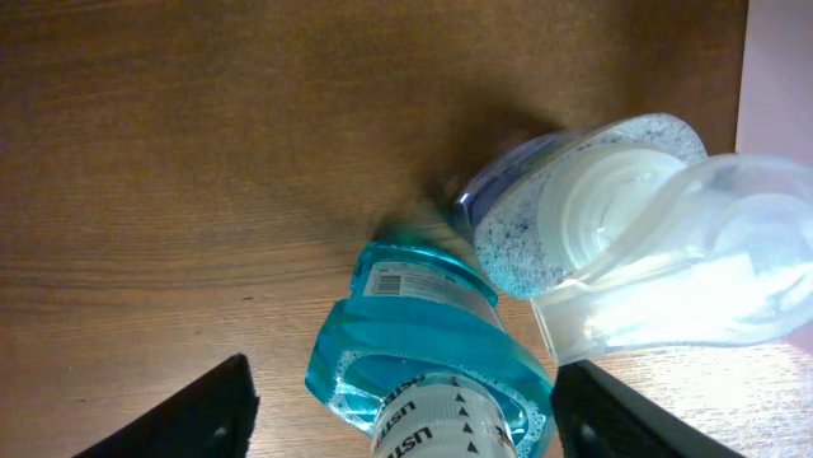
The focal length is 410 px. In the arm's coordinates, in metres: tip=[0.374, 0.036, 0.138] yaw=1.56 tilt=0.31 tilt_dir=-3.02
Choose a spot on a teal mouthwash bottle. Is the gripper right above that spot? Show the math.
Teal mouthwash bottle: pixel (461, 370)
Where the gripper would land: (408, 328)
Gap right in the picture ≈ 0.015 m
Gap up in the picture ≈ -0.010 m
Picture right, in the arm's axes = (cos(yaw), sin(yaw)) = (cos(1.56), sin(1.56)) = (0.011, 1.000)
Picture up, in the arm's axes = (-sin(yaw), cos(yaw)) = (-1.000, 0.011)
Move = gap right · picture right + gap up · picture up = 0.015 · (0.011, 1.000) + (-0.010) · (-1.000, 0.011) = (0.010, 0.015) m
Goal = tip + move = (0.374, 0.036) + (0.010, 0.015) = (0.384, 0.051) m
Distance to move = √(0.010² + 0.015²) = 0.018 m
Lined up (within 0.02 m)? 0.018 < 0.02, so yes
